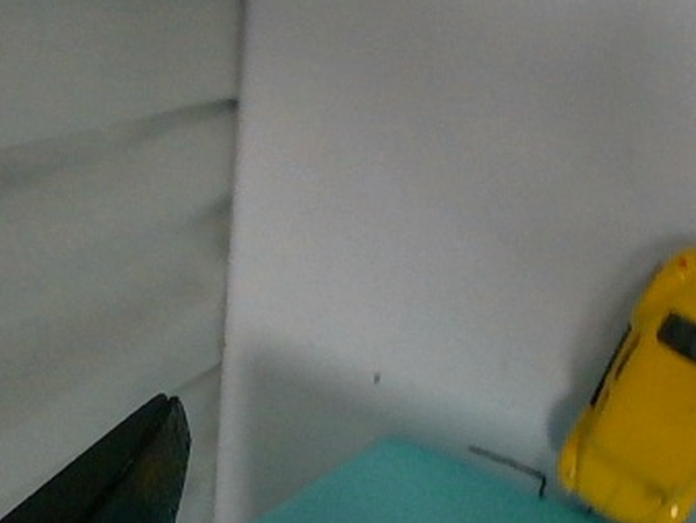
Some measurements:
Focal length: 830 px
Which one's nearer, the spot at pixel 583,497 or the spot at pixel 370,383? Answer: The spot at pixel 583,497 is nearer the lens.
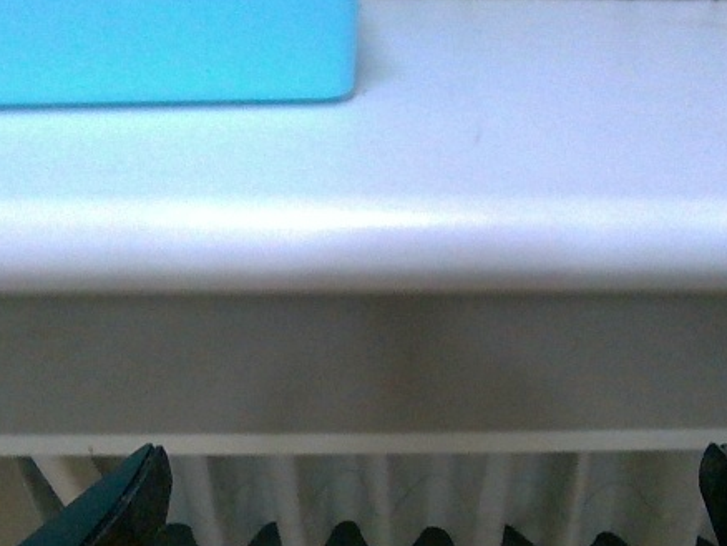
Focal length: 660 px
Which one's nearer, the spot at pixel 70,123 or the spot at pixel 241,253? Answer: The spot at pixel 241,253 is nearer the lens.
